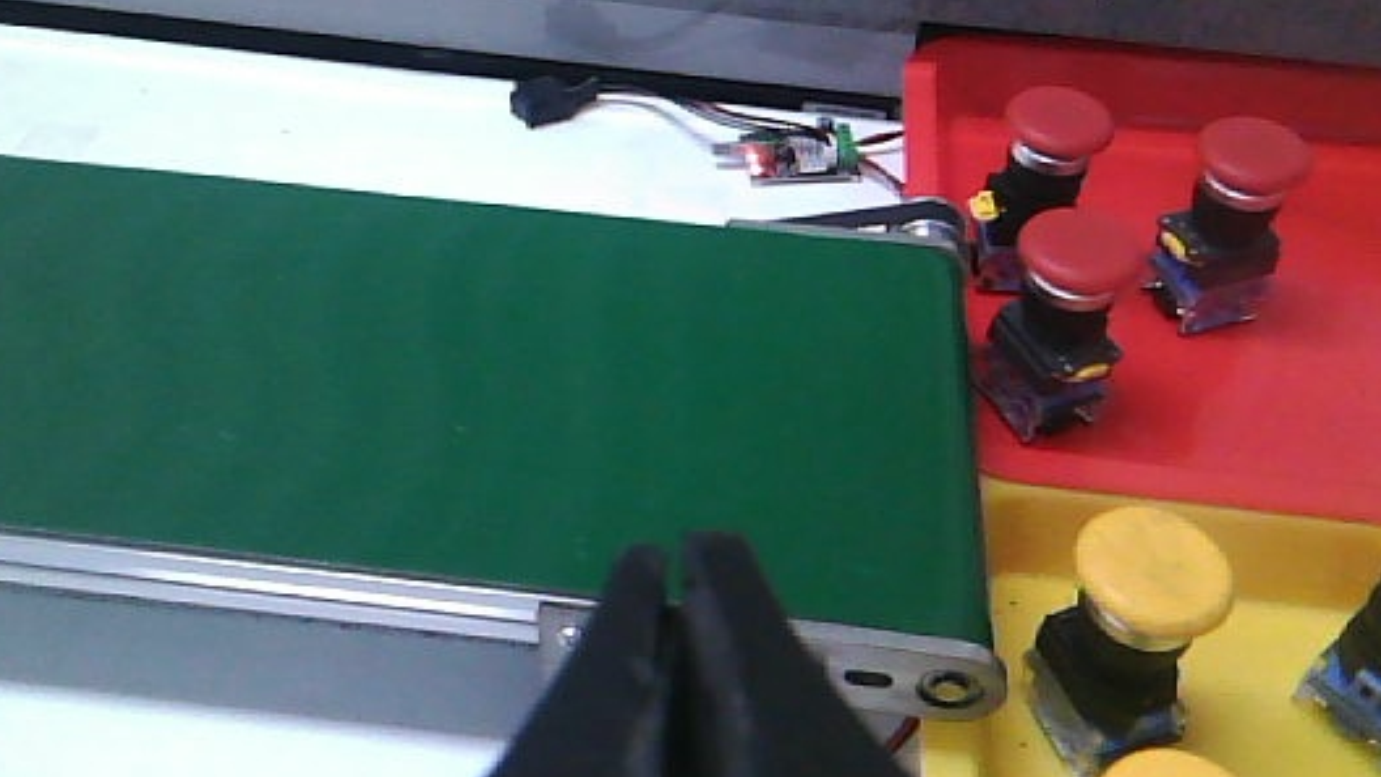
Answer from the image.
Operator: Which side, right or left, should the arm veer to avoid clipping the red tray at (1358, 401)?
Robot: left
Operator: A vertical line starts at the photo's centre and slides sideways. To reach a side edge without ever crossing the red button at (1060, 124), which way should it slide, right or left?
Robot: left
